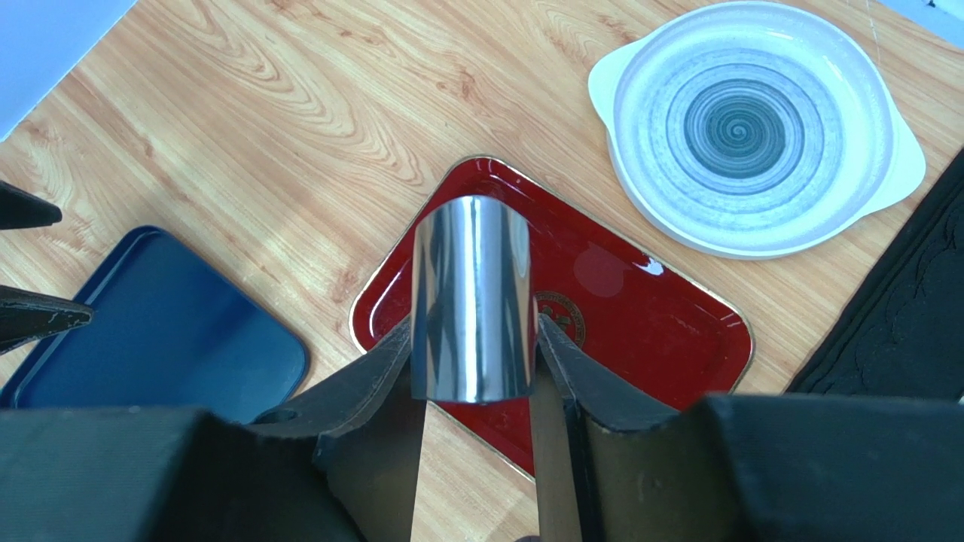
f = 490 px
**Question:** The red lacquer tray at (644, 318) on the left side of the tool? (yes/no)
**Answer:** no

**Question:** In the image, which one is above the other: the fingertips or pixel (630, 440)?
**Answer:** the fingertips

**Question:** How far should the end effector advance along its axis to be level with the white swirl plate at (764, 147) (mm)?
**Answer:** roughly 202mm

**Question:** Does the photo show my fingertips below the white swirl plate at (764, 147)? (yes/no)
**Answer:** yes

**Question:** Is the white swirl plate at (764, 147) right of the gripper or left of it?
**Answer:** right

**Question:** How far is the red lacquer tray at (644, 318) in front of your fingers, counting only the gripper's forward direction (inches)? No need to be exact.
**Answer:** roughly 4in

